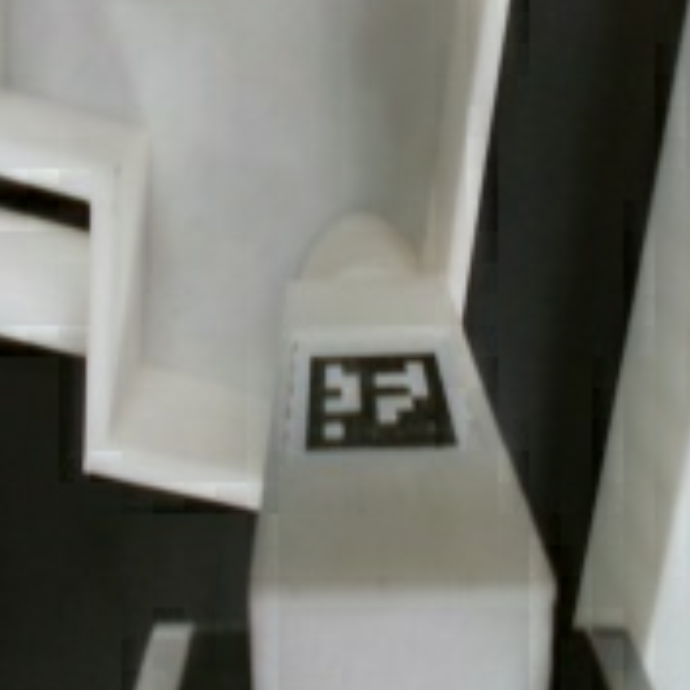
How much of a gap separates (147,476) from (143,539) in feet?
0.123

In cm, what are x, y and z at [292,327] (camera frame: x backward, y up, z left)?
(-9.2, 0.1, 0.8)

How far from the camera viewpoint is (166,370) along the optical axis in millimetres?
152

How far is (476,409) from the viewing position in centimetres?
7.6

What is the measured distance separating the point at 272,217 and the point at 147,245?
3.0 centimetres

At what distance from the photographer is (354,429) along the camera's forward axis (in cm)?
7.4

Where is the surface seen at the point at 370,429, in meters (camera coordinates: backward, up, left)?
(-0.074, -0.006, -0.003)

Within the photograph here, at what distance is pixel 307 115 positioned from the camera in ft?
0.466

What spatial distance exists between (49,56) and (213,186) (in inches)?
1.52

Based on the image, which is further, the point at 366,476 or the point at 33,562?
the point at 33,562

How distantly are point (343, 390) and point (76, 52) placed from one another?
9.2 centimetres

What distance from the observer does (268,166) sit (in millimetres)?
144

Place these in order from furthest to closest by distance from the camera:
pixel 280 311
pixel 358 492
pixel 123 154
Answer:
pixel 280 311 > pixel 123 154 > pixel 358 492

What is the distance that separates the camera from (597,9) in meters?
0.141

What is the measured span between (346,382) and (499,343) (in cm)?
8.4

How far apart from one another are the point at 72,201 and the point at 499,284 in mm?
102

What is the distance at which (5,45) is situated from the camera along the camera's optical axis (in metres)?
0.137

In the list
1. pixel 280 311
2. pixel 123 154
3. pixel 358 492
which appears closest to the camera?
pixel 358 492

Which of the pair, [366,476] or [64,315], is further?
[64,315]

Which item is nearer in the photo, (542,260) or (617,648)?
(617,648)

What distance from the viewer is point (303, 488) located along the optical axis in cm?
6.6

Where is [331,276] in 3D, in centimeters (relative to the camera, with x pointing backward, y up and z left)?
(-14.2, 0.9, 0.3)

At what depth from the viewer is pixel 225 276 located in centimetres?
14.8
